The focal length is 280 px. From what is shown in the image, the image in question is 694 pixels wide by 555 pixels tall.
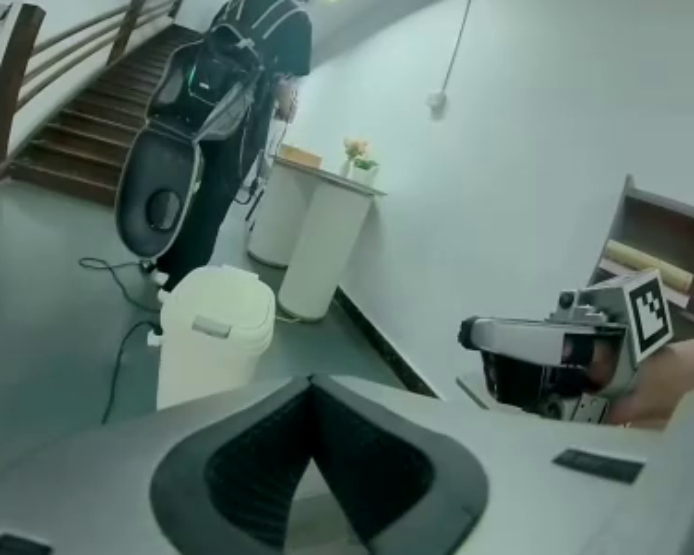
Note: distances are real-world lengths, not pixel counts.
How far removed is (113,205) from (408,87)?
234.8 cm

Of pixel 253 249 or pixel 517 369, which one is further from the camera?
pixel 253 249

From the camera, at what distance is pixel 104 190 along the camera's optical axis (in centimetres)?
157.2

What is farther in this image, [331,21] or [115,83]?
[331,21]

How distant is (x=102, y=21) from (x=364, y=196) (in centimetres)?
367.9

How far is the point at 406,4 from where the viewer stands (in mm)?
1698

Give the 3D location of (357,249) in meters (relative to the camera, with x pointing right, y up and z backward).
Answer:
(0.069, 0.181, -1.831)

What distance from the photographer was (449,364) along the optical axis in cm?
114.1

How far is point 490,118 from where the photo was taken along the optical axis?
1093mm

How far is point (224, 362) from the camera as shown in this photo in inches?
18.97

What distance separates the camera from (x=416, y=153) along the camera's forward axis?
1485mm

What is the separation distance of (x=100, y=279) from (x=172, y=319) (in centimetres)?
95.5

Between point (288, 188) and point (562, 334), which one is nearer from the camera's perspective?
point (562, 334)

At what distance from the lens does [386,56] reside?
6.119 ft

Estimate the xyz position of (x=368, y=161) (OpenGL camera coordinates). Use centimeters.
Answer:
(15.4, 77.5, -176.4)

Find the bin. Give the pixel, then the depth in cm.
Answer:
[213,334], 45.9 cm

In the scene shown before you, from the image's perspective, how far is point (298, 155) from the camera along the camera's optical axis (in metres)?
1.761

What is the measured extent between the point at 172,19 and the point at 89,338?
6778mm
